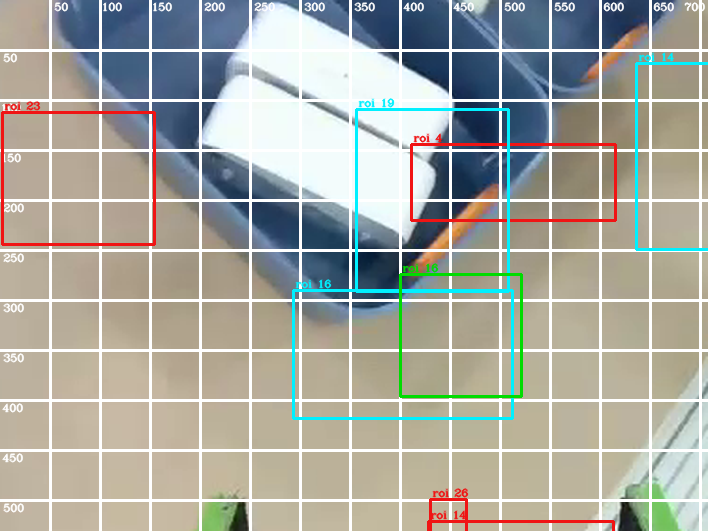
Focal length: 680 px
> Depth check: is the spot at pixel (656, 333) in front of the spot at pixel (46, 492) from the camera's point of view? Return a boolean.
False
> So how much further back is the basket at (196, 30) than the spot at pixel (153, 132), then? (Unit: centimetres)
10.8
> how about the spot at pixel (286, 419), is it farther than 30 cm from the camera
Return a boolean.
True
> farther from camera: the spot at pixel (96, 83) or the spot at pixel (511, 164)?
spot at pixel (511, 164)
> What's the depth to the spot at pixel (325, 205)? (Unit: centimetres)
39.6
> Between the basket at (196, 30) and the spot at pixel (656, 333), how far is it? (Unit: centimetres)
42.3
